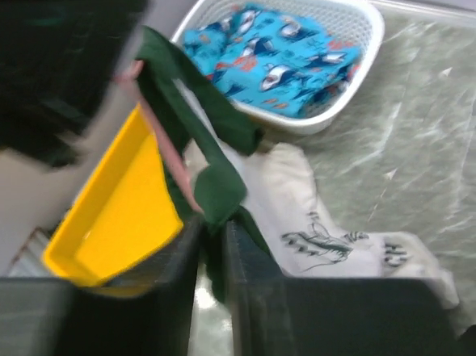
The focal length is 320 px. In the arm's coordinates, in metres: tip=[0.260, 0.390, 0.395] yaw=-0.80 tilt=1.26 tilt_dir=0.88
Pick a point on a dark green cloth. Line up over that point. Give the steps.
Dark green cloth: at (220, 188)
Spot straight below the gripper: (212, 224)
Gap right in the picture ≈ 0.008 m
Gap up in the picture ≈ 0.014 m
Picture right, in the arm's axes = (cos(yaw), sin(yaw)) = (cos(-0.80), sin(-0.80)) = (0.697, -0.717)
Picture up, in the arm's axes = (-sin(yaw), cos(yaw)) = (0.717, 0.697)
Move = gap right × picture right + gap up × picture up = 0.008 × (0.697, -0.717) + 0.014 × (0.717, 0.697) = (0.016, 0.004) m
Goal = tip + move = (0.260, 0.390) + (0.016, 0.004) = (0.276, 0.394) m
Distance to move = √(0.016² + 0.004²) = 0.016 m
Already lined up (within 0.02 m)? 0.016 < 0.02, so yes
